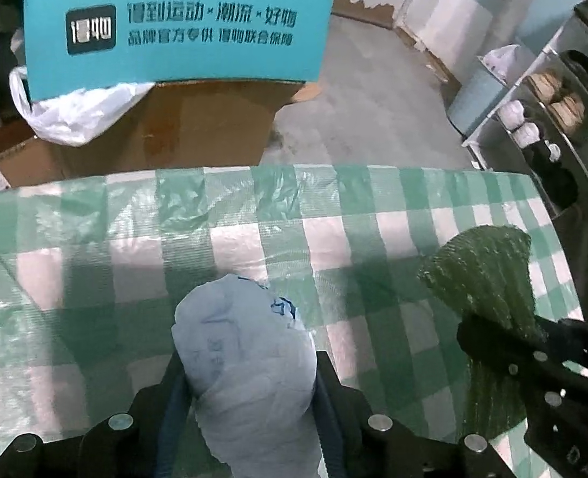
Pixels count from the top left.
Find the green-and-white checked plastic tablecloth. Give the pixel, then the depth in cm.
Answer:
[261, 212], 20.5 cm
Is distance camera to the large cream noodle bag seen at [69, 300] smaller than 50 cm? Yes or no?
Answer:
I don't see a large cream noodle bag.
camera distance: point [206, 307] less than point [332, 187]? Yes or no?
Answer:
yes
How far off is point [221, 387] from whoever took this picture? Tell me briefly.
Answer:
Roughly 8.8 cm from the viewpoint.
